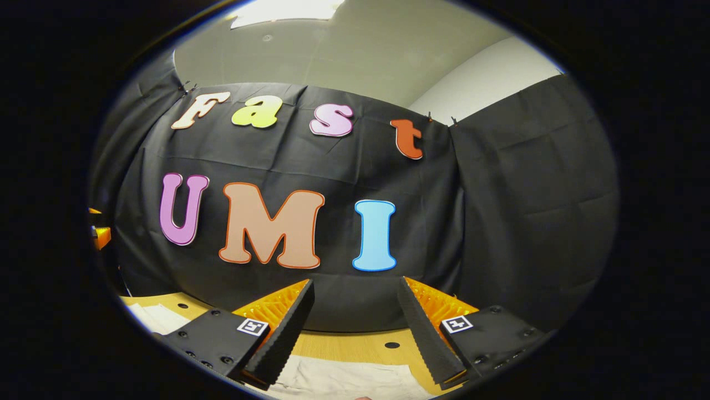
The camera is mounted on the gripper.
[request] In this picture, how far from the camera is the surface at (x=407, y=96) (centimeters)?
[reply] 210.0 cm.
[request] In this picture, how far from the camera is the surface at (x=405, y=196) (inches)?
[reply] 28.7 in.
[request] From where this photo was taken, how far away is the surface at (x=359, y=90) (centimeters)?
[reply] 201.5 cm.
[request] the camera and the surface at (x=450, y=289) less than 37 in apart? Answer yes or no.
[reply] Yes.
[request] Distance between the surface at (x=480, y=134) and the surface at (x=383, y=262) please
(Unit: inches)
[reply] 36.5 in.
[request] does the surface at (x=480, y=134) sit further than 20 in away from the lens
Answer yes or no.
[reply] Yes.
